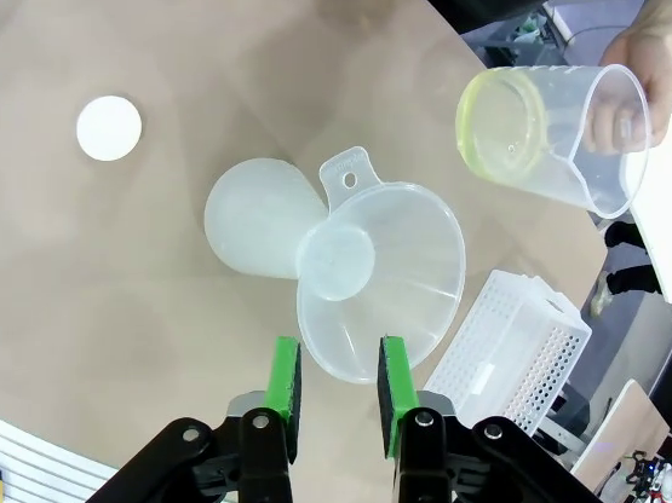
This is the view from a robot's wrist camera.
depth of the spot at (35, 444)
About 460 millimetres.
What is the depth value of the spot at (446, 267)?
Close to 232 millimetres.
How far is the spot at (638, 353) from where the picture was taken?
2958 millimetres or so.
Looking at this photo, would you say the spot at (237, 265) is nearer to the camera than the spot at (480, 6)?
yes
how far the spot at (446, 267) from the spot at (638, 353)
Looks like 3748 millimetres.
